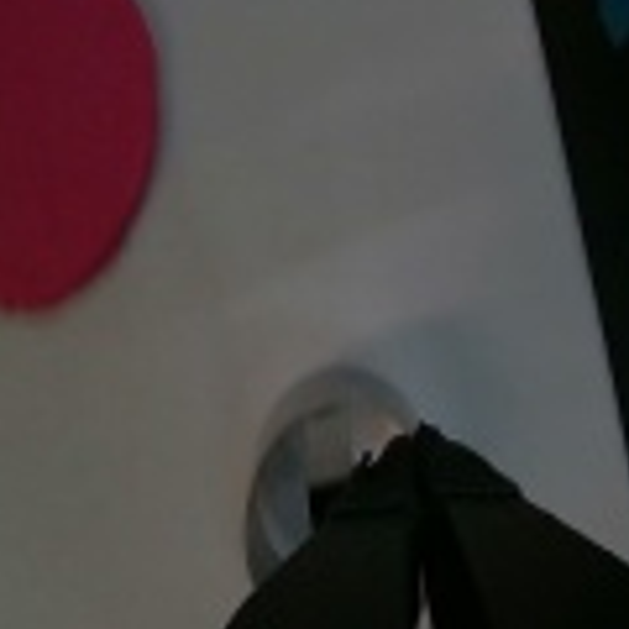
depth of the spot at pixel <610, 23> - 9 inches
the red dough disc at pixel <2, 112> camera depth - 9 inches
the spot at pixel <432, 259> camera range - 9 inches
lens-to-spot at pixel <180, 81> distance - 9 inches
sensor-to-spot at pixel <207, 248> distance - 9 inches
